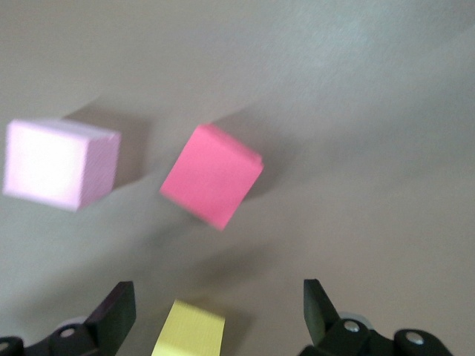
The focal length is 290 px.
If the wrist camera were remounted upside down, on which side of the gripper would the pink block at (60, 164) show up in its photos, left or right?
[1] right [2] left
[1] right
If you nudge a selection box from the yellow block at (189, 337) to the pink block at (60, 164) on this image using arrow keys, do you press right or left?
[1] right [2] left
[2] left
